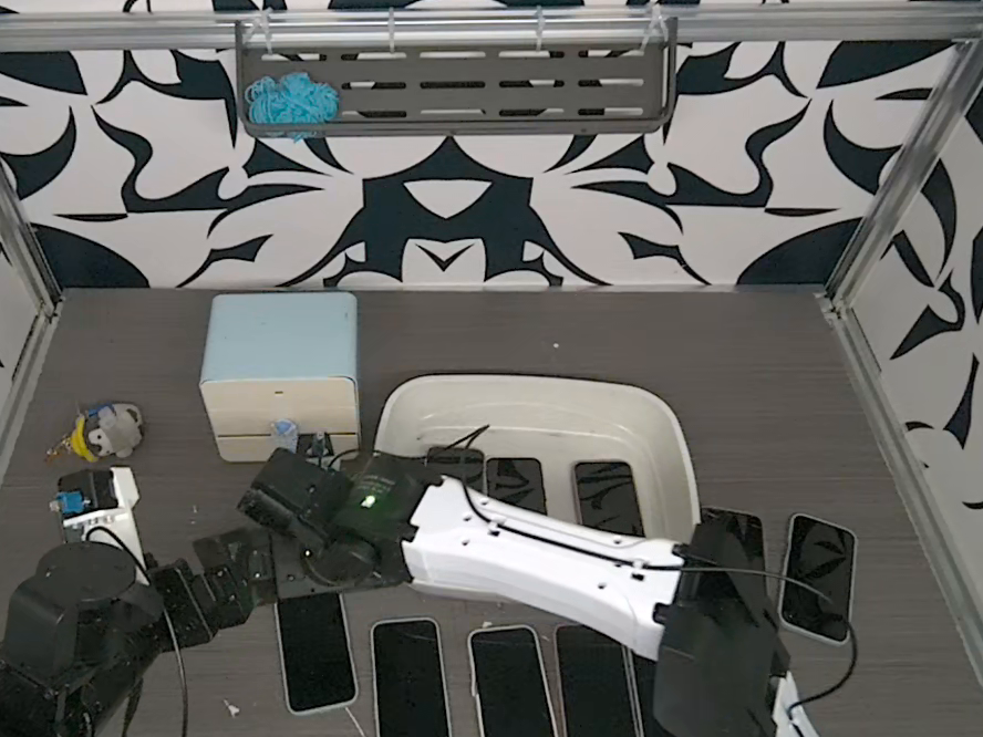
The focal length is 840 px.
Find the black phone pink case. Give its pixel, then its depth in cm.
(407, 653), 88.5 cm
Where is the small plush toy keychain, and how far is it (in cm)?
(110, 432), 101.4 cm
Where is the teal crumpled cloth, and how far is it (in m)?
(295, 102), 0.922 m
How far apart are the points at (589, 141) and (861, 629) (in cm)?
65.6
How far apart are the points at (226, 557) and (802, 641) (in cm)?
64.8
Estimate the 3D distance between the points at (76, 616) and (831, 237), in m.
1.12
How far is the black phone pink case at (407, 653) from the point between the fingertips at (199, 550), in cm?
29.5
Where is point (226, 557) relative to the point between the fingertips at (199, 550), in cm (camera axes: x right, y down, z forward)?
4.2, -1.4, -9.3
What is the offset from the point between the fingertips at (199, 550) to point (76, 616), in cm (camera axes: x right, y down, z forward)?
-1.4, -1.0, -22.8
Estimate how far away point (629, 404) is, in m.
1.02
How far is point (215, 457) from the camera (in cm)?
102.2
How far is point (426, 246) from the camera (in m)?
1.21
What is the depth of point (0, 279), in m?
1.16
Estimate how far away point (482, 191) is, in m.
1.14
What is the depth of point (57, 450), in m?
1.03
